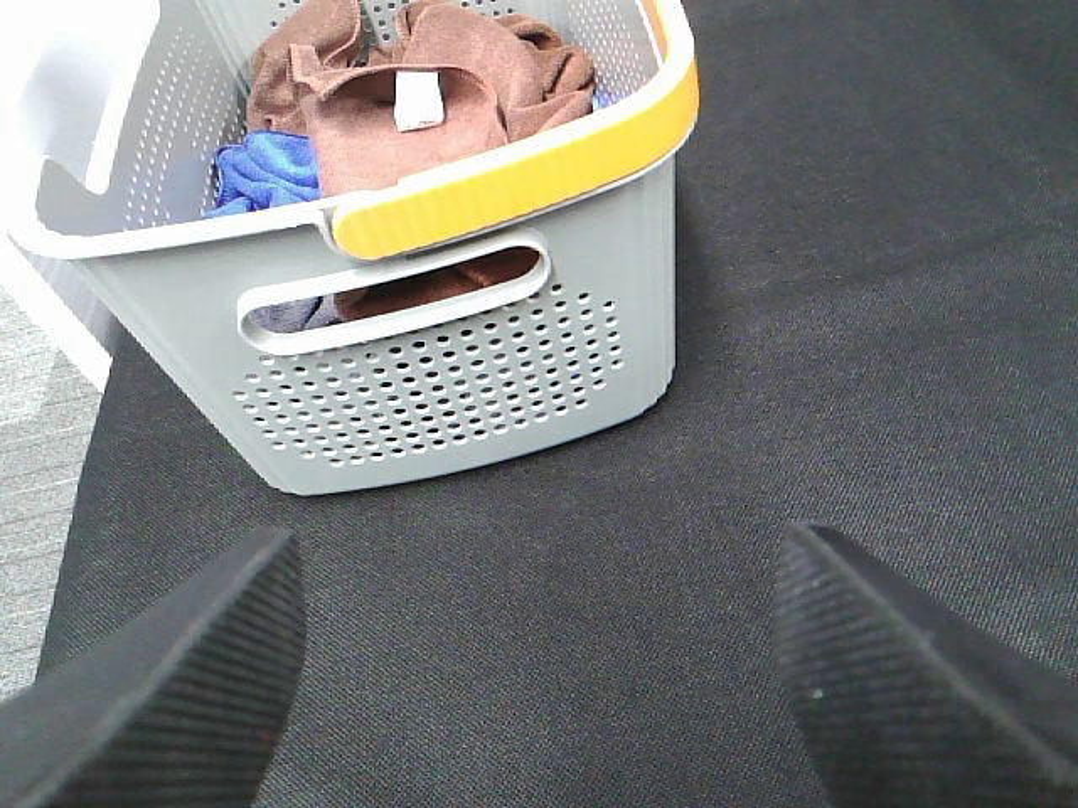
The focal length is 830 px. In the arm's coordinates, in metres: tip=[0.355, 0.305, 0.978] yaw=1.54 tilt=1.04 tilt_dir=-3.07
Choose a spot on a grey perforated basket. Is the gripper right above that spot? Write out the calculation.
Grey perforated basket: at (455, 386)
Where the gripper would land: below the picture
Error right in the picture ~ -0.065 m
Error up in the picture ~ 0.179 m
Picture right, in the arm's axes = (cos(yaw), sin(yaw)) = (cos(1.54), sin(1.54)) = (0.031, 1.000)
Picture up, in the arm's axes = (-sin(yaw), cos(yaw)) = (-1.000, 0.031)
Move = error right * picture right + error up * picture up = -0.065 * (0.031, 1.000) + 0.179 * (-1.000, 0.031) = (-0.181, -0.059) m
New position = tip + move = (0.355, 0.305) + (-0.181, -0.059) = (0.174, 0.246) m
Distance to move = sqrt((-0.181)**2 + (-0.059)**2) = 0.190 m
Lined up (within 0.02 m)? 0.190 >= 0.02, so no
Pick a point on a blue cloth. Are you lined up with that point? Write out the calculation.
Blue cloth: at (266, 172)
Where the gripper would land: below the picture
Error right in the picture ~ -0.186 m
Error up in the picture ~ 0.344 m
Picture right, in the arm's axes = (cos(yaw), sin(yaw)) = (cos(1.54), sin(1.54)) = (0.031, 1.000)
Picture up, in the arm's axes = (-sin(yaw), cos(yaw)) = (-1.000, 0.031)
Move = error right * picture right + error up * picture up = -0.186 * (0.031, 1.000) + 0.344 * (-1.000, 0.031) = (-0.350, -0.175) m
New position = tip + move = (0.355, 0.305) + (-0.350, -0.175) = (0.005, 0.130) m
Distance to move = sqrt((-0.350)**2 + (-0.175)**2) = 0.391 m
Lined up (within 0.02 m)? 0.391 >= 0.02, so no
